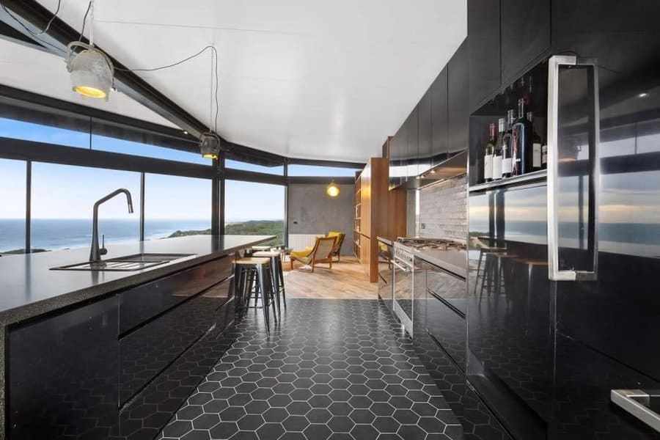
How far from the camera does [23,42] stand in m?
2.76

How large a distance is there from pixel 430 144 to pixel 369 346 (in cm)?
201

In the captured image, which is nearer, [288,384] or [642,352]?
[642,352]

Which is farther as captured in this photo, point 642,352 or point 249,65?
point 249,65

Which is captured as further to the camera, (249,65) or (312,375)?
(249,65)

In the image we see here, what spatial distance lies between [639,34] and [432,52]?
2.53 metres

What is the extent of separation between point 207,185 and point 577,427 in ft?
22.6

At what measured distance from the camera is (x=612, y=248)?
836 millimetres

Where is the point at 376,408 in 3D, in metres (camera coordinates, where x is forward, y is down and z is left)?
(2.01, 1.16, -0.29)

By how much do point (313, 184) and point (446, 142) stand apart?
6.91m

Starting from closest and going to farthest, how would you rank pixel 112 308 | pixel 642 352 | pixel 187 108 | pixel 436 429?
pixel 642 352
pixel 112 308
pixel 436 429
pixel 187 108

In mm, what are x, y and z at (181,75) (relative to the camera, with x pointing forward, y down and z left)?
(3830, -1693, 1744)

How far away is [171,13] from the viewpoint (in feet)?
8.41

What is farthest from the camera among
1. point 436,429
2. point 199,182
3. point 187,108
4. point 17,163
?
point 199,182

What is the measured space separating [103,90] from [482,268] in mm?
2398

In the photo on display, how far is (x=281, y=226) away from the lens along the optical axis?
9.22 m

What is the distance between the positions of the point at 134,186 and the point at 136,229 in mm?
726

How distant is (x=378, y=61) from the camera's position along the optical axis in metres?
3.28

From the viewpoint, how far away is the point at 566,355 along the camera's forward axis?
1.00 metres

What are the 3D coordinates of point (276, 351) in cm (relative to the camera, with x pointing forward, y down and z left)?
(286, 116, 47)

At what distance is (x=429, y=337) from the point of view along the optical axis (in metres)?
2.33

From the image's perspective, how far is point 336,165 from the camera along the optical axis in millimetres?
9539

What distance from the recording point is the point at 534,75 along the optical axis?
121 cm
